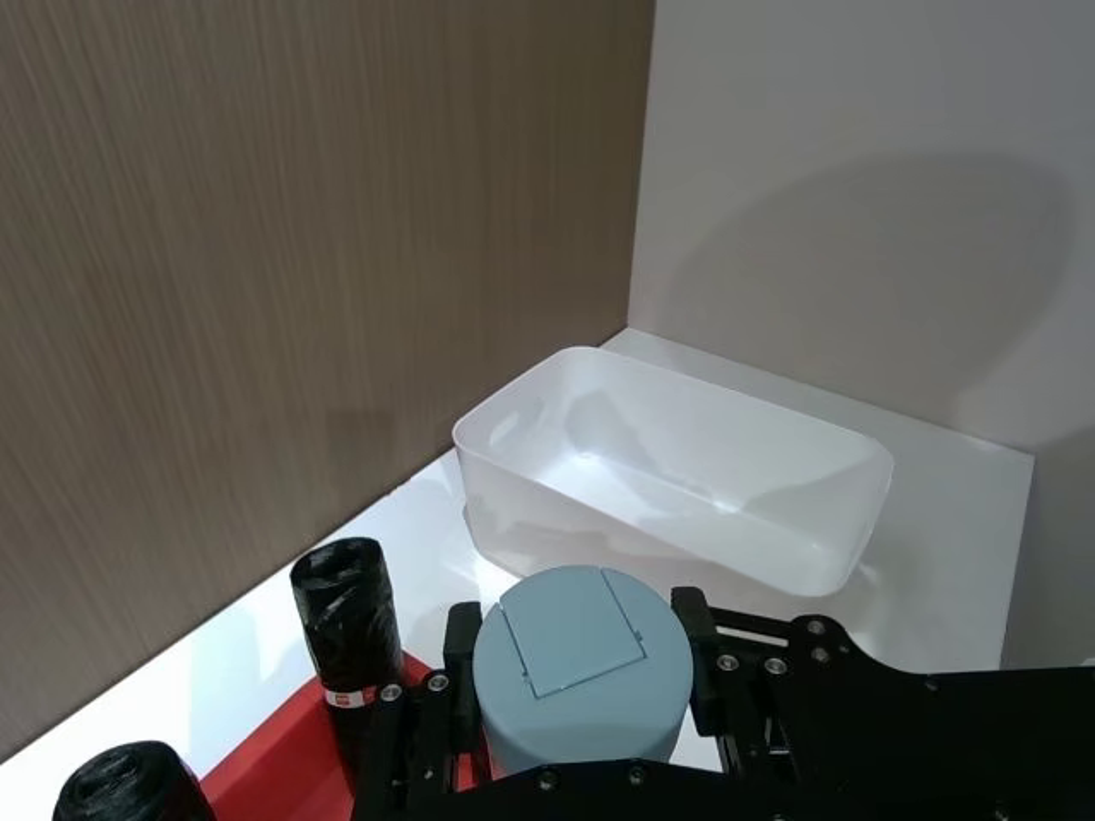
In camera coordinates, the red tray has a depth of 370 millimeters.
